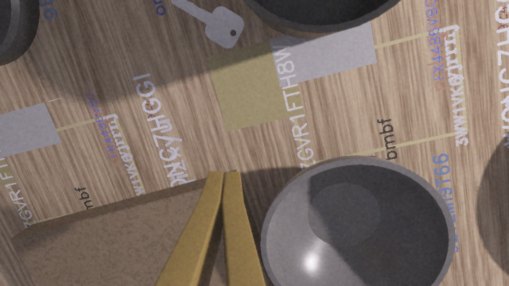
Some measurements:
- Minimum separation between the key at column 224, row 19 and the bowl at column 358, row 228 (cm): 9.1
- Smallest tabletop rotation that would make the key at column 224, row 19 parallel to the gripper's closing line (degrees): 28
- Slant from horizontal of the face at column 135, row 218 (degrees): 0
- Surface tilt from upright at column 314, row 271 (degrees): 43
